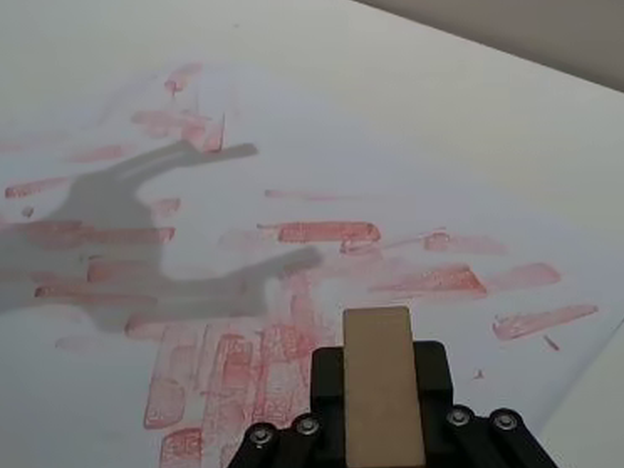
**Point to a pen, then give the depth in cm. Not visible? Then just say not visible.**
not visible

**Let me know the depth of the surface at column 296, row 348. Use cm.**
23.8 cm

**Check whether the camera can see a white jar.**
nope

